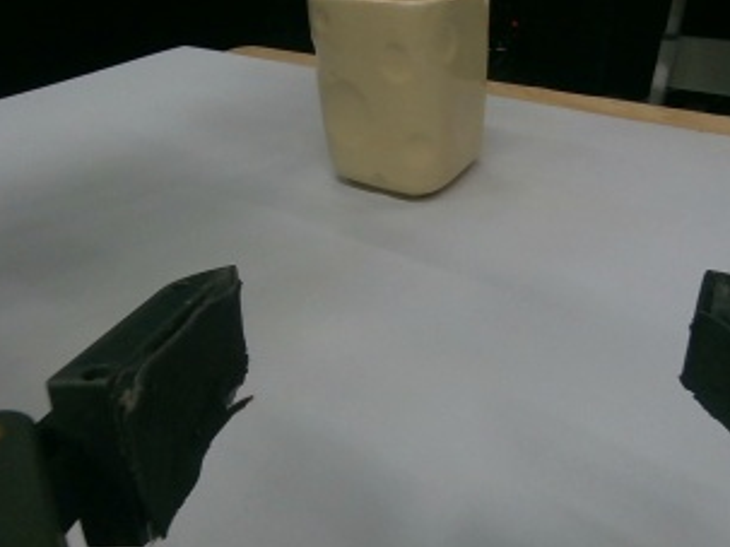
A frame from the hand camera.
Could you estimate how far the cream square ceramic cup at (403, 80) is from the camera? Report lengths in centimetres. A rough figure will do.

27 centimetres

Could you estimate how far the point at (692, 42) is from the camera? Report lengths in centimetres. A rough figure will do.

139 centimetres

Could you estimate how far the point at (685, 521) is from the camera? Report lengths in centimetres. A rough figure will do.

15 centimetres

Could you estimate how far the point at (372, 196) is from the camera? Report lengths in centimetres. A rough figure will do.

32 centimetres

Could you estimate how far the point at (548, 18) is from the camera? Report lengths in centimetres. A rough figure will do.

163 centimetres

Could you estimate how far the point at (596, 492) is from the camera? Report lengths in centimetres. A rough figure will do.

16 centimetres

